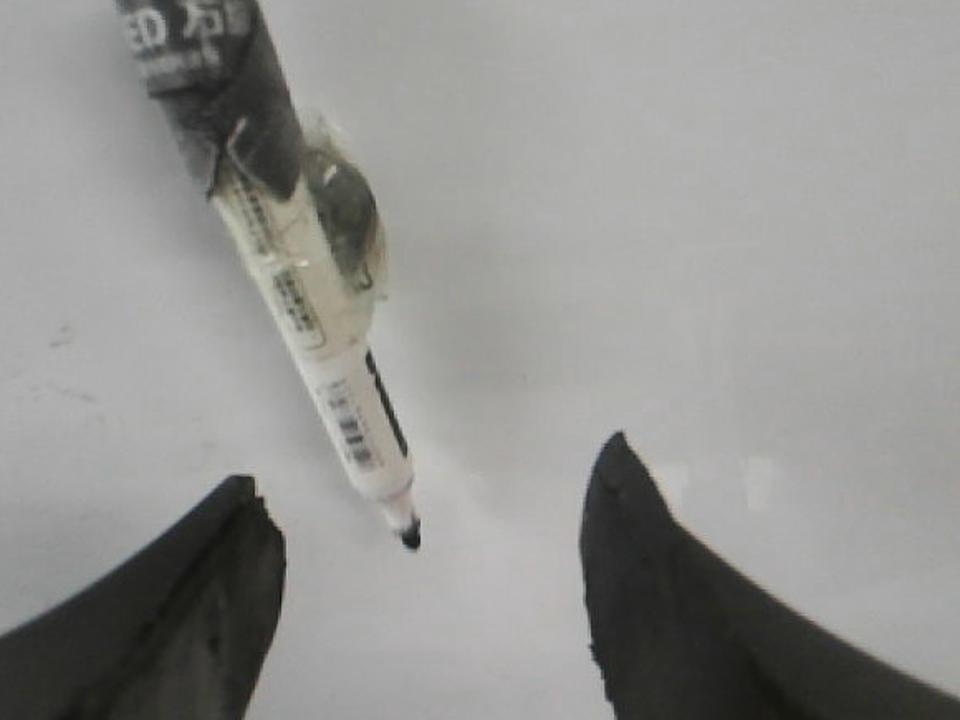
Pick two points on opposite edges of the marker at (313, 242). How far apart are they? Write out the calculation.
Actual size ~ 2.8 cm
Endpoints: (251, 275), (376, 210)
Size in the image = sqrt((376 - 251)**2 + (275 - 210)**2) = 141 px
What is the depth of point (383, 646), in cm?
22.8
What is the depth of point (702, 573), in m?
0.089
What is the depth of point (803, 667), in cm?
7.1
